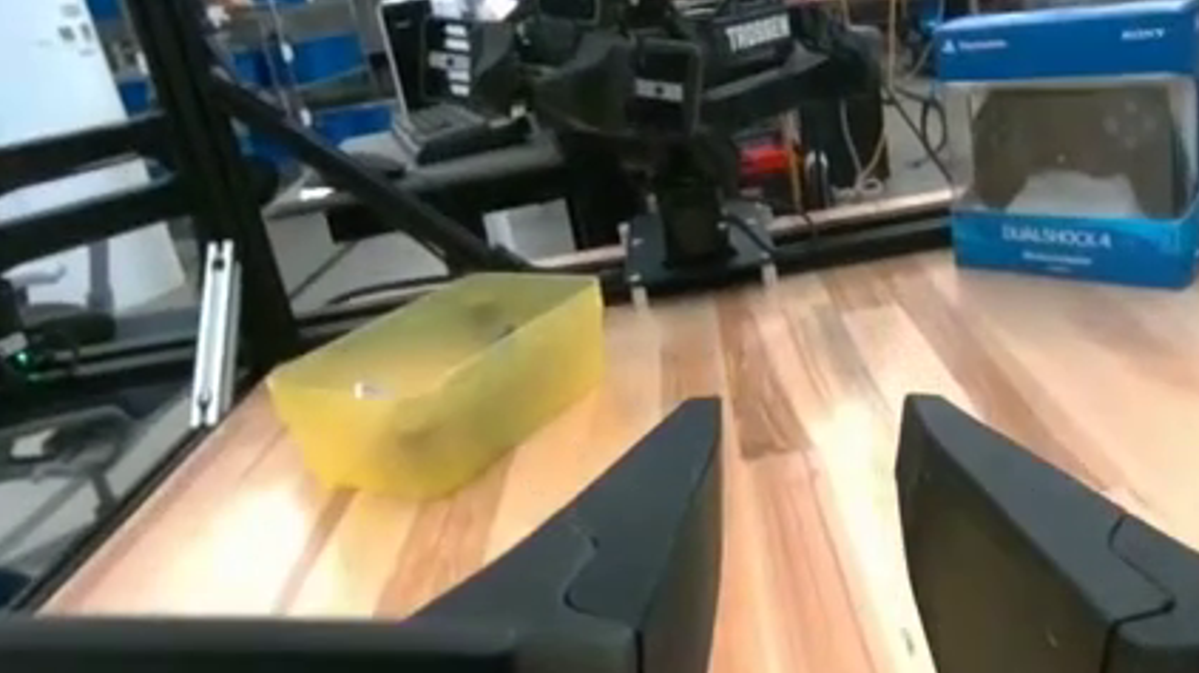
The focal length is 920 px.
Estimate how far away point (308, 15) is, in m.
4.73
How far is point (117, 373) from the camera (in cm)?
74.5
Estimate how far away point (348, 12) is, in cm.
478.1
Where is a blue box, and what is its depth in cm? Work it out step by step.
Location: (1083, 205)
Opposite edges: (1075, 9), (1075, 276)
Apparent span = 276 - 9 = 267 px
Real span ~ 18.1 cm
Distance from the camera = focal length * real span / apparent span = 920 * 18.1 / 267 = 62.4 cm
